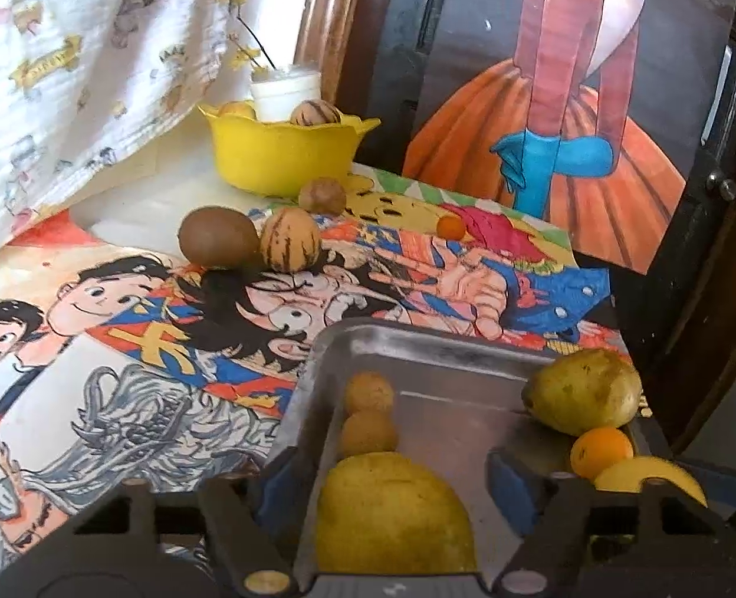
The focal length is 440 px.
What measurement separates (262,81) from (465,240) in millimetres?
299

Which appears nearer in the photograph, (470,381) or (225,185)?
(470,381)

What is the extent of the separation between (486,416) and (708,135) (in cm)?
89.7

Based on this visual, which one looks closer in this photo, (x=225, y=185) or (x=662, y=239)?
(x=225, y=185)

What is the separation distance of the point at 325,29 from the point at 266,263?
1.371 ft

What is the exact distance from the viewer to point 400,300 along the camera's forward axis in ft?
1.123

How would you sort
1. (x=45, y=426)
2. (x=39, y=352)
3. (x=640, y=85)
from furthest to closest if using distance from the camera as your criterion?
(x=640, y=85), (x=39, y=352), (x=45, y=426)

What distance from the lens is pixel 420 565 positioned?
4.08 inches

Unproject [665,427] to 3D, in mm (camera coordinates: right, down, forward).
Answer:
(675, 277, 793)

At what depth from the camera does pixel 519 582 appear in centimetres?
5.1

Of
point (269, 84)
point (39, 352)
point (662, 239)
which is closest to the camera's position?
point (39, 352)

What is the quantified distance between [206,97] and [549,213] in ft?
2.225

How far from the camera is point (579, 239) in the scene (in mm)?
848

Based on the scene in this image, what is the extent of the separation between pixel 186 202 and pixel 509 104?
2.021ft

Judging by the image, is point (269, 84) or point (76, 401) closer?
point (76, 401)

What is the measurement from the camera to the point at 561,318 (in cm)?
35.0

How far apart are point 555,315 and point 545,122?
0.570m

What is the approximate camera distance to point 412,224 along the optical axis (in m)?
0.511

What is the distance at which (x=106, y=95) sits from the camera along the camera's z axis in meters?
0.312

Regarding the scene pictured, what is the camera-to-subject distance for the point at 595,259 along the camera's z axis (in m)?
0.862

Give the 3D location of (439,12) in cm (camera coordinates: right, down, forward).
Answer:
(12.2, -54.7, 68.8)

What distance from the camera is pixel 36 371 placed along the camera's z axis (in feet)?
0.647

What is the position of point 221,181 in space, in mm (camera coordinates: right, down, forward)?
(-185, -151, 519)
